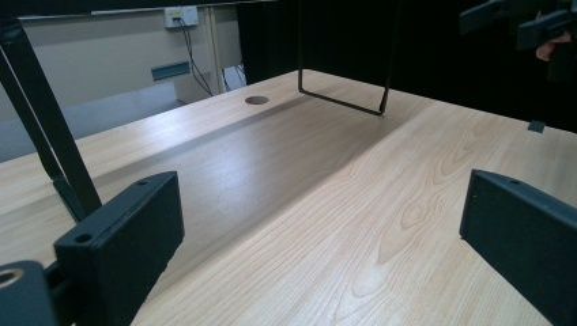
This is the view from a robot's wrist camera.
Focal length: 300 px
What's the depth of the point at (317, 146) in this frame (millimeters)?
about 563 millimeters
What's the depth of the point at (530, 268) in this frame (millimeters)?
about 71 millimeters
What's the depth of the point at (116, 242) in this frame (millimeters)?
about 63 millimeters
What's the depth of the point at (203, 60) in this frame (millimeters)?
about 1818 millimeters
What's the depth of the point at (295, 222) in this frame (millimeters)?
about 388 millimeters
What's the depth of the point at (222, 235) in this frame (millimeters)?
about 369 millimeters
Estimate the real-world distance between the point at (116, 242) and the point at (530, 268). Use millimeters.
about 96 millimeters
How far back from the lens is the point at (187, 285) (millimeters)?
about 309 millimeters
